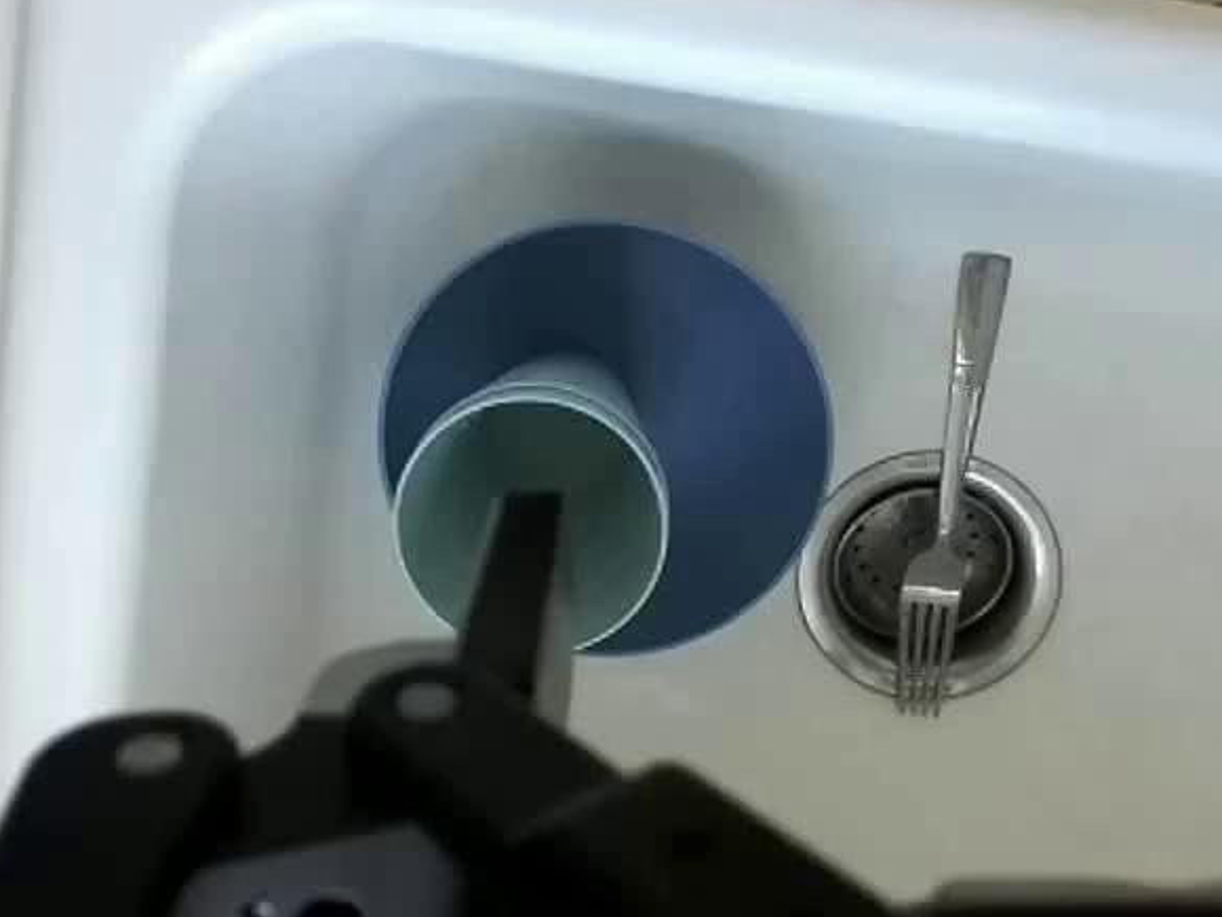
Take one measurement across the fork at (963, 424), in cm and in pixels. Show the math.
Physical span ≈ 20.7 cm
Edge pixels: (910, 713), (995, 253)
Apparent span = √((995 - 910)² + (713 - 253)²) = 468 px
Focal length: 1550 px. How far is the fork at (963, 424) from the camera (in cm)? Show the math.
Depth = focal length · physical span / apparent span = 1550 · 20.7 / 468 = 68.6 cm
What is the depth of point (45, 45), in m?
0.42
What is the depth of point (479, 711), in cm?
11.4
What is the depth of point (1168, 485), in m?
0.65
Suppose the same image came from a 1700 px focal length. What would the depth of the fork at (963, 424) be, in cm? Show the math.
Depth = focal length · physical span / apparent span = 1700 · 20.7 / 468 = 75.2 cm
